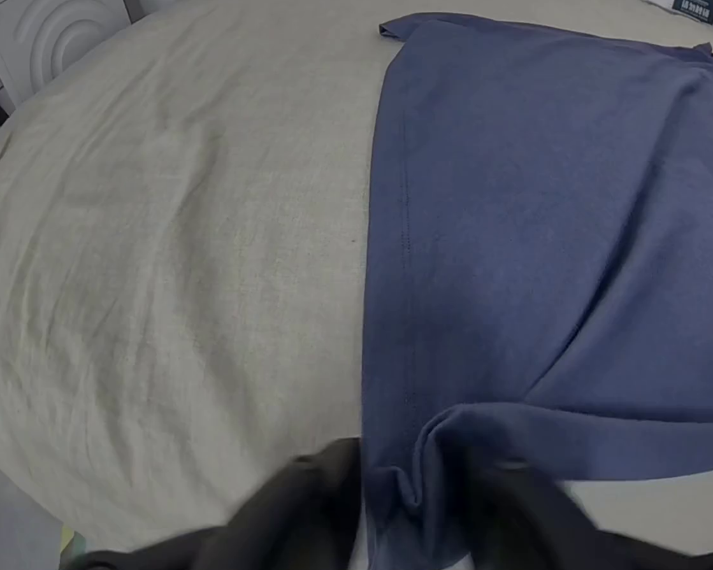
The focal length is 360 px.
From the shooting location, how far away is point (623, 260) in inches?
5.59

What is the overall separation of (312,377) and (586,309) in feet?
0.39

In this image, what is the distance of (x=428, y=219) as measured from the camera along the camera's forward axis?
0.558 ft

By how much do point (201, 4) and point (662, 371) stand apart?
3.499 feet

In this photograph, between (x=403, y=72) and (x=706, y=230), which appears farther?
(x=403, y=72)

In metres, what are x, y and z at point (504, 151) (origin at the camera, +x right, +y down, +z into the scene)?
(0.088, -0.081, 0.195)

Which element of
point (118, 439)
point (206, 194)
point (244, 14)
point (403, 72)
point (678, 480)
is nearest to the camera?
point (678, 480)

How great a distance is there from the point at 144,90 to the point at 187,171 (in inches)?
9.22

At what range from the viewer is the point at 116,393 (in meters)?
0.14

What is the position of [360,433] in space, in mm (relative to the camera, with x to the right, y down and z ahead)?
(0, 54, 126)

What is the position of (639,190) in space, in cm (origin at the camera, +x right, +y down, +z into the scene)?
(16.5, -5.7, 16.3)

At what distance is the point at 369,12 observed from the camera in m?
0.38

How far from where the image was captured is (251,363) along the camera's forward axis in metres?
0.14

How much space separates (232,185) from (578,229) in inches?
7.67

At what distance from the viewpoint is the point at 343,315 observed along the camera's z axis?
15.0 cm

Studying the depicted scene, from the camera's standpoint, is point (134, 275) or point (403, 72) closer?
point (134, 275)

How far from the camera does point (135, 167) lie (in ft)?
0.79

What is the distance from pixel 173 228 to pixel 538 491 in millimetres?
209

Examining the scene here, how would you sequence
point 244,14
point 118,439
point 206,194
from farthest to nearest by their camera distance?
point 244,14
point 206,194
point 118,439

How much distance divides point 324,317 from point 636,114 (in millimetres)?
294

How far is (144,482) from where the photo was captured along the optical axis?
4.84 inches

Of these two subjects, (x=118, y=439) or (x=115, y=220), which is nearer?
(x=118, y=439)

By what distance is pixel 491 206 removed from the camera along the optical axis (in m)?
0.17
